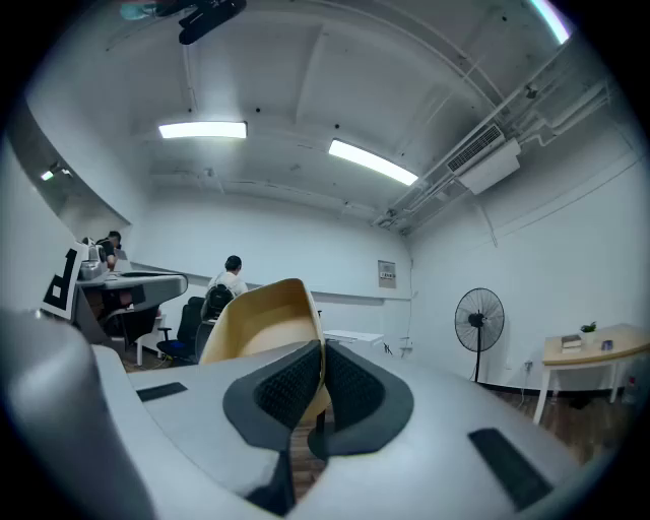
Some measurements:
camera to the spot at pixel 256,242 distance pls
about 98.3 inches
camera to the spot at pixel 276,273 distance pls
about 97.0 inches
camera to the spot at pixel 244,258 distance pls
about 93.2 inches
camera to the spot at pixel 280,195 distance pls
about 107.2 inches
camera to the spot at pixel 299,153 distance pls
about 82.6 inches
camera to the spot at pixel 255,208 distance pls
about 104.2 inches
